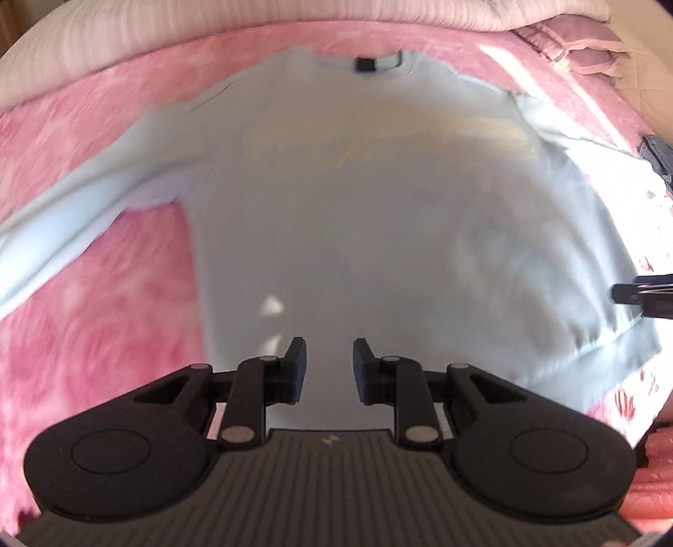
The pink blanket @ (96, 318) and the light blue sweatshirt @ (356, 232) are 21.0 centimeters apart.
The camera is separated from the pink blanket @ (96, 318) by 18.0 centimeters.
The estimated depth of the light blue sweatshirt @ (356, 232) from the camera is 23.6 centimeters.
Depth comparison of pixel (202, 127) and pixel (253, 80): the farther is pixel (253, 80).
